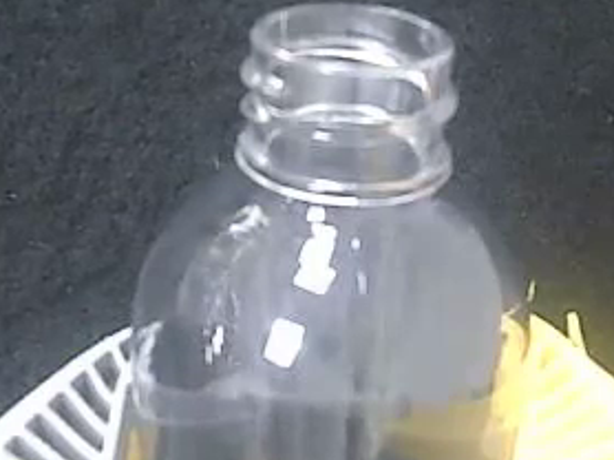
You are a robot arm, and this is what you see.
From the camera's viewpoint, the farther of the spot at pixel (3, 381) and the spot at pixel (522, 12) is the spot at pixel (522, 12).
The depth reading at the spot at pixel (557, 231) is 221 mm.
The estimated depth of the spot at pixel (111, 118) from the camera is 223 mm.
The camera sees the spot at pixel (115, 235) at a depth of 213 mm.
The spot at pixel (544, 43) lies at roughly 239 mm from the camera.
